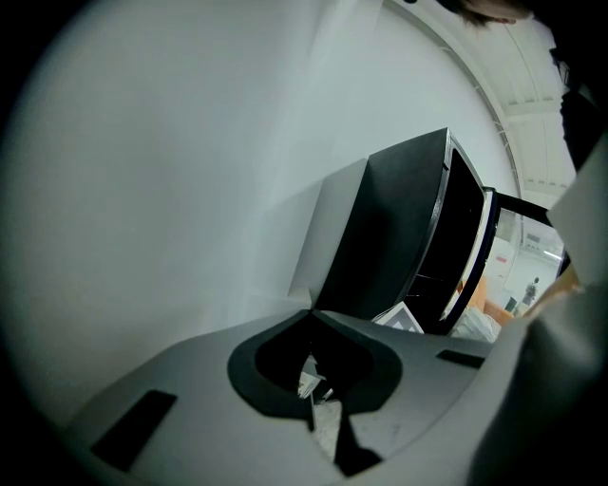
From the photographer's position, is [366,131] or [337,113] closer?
[337,113]

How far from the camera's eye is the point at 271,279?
1.705ft

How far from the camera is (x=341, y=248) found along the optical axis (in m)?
0.591

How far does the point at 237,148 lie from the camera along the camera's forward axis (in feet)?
1.225

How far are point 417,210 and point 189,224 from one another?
0.648 meters

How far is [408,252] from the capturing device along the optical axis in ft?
0.954

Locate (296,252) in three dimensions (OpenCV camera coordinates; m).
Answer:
(-0.032, 0.046, 0.518)

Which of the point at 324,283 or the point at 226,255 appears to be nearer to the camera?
the point at 226,255

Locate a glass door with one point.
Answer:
(509, 254)

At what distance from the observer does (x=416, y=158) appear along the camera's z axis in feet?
0.980

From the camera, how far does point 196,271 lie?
435 mm

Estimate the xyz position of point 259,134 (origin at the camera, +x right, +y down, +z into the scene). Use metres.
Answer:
(-0.142, -0.330, 0.377)

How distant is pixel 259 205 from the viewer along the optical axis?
0.438 metres

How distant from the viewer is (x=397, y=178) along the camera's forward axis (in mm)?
363

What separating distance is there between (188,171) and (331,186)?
0.507 m

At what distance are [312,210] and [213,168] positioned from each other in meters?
0.347

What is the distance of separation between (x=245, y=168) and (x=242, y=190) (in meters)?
0.068

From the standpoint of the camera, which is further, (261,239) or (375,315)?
(261,239)
